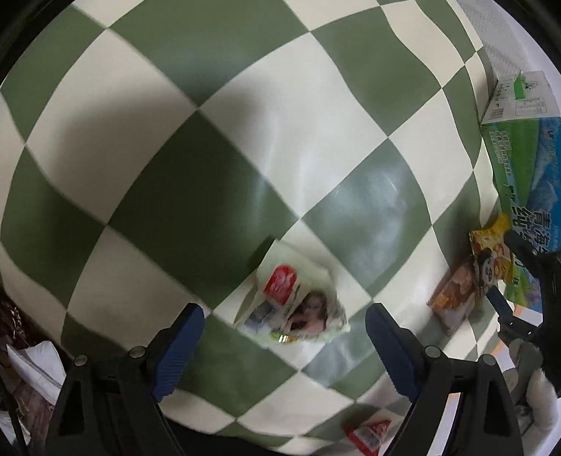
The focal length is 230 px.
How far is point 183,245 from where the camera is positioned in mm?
106

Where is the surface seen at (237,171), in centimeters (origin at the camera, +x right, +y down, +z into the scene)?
(-2.0, -2.7, 10.4)

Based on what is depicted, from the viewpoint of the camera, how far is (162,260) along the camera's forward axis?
0.104 metres

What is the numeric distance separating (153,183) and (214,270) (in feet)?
0.179

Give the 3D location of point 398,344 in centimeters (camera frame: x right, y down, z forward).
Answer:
(4.6, 4.4, 7.0)

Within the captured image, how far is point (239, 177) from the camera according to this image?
10.4 cm

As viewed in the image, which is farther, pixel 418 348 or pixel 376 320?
pixel 376 320

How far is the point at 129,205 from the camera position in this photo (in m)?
0.093

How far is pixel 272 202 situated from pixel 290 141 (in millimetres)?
32

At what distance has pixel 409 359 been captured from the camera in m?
0.060

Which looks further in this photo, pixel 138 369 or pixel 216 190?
pixel 216 190

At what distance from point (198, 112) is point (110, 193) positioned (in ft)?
0.193

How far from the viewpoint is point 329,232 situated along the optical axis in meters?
0.124

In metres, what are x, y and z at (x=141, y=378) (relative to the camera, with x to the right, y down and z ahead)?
(-0.047, 0.049, 0.052)

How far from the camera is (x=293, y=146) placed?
105 mm

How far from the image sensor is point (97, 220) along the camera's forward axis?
0.088 metres

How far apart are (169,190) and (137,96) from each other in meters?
0.055

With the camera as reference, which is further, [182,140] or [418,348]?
[182,140]

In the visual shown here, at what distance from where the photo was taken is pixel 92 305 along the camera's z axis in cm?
9.3

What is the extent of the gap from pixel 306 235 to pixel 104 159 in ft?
0.380

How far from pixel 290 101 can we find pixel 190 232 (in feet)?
0.270
